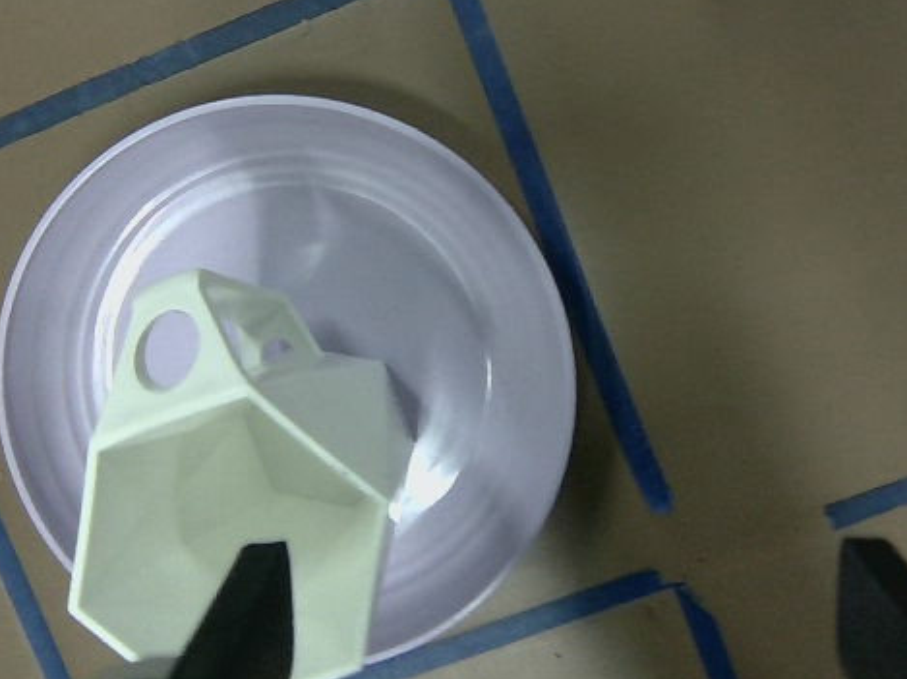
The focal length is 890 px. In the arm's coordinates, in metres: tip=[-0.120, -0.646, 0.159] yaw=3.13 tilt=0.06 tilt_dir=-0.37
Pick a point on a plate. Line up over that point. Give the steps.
Plate: at (316, 200)
Where the gripper would land: (561, 360)
Gap right in the picture ~ -0.087 m
Gap up in the picture ~ 0.055 m
Picture right, in the arm's axes = (cos(yaw), sin(yaw)) = (cos(3.13), sin(3.13)) = (-1.000, 0.012)
Picture up, in the arm's axes = (-sin(yaw), cos(yaw)) = (-0.012, -1.000)
Move = gap right * picture right + gap up * picture up = -0.087 * (-1.000, 0.012) + 0.055 * (-0.012, -1.000) = (0.086, -0.056) m
Goal = tip + move = (-0.120, -0.646) + (0.086, -0.056) = (-0.034, -0.702) m
Length of the move = sqrt(0.086**2 + (-0.056)**2) = 0.103 m
Lined up before moving (within 0.02 m)? 0.103 >= 0.02, so no
